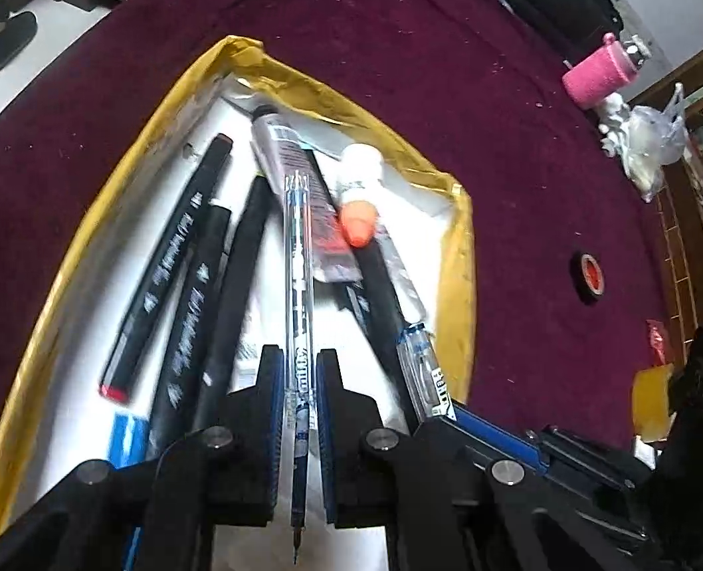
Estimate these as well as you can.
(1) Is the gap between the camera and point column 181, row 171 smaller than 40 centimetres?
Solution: yes
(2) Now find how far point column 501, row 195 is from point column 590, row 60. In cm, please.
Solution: 45.0 centimetres
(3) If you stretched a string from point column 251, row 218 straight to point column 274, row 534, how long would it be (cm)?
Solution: 14.9 centimetres
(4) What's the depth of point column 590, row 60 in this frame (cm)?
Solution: 53.7 centimetres
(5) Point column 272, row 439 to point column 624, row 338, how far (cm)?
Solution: 51.2 centimetres
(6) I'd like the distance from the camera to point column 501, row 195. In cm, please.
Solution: 34.9 centimetres
